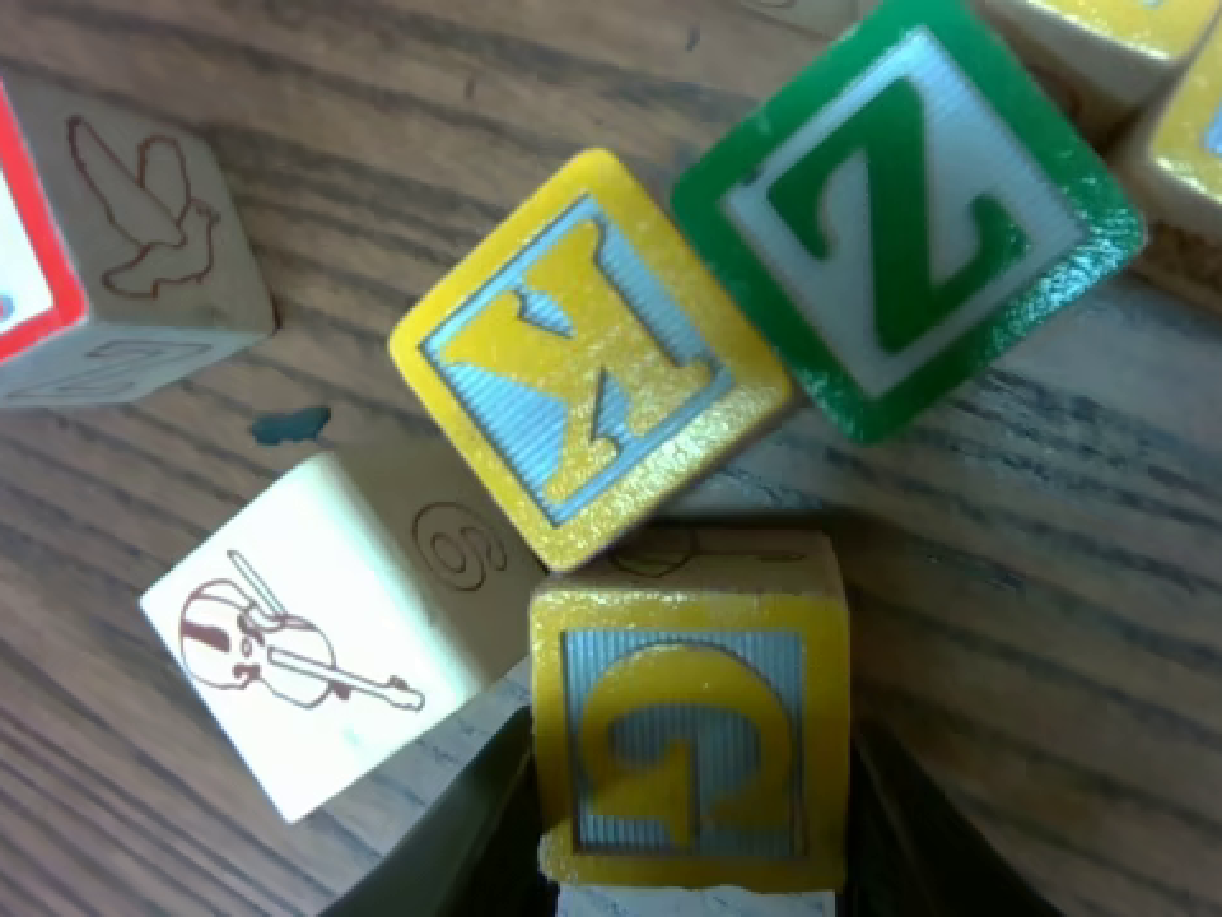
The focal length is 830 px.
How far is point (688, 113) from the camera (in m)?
0.103
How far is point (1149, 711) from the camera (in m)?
0.099
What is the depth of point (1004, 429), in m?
0.099
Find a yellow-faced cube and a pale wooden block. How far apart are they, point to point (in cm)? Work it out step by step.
Yellow-faced cube: at (691, 632), depth ≈ 7.6 cm
Pale wooden block: at (334, 615), depth ≈ 8.6 cm
Gap across the image ≈ 3.7 cm
Depth gap = 8.6 - 7.6 = 1.0 cm
Total distance = √(gap across the image² + depth gap²) = √(3.7² + 1.0²) = 3.8 cm
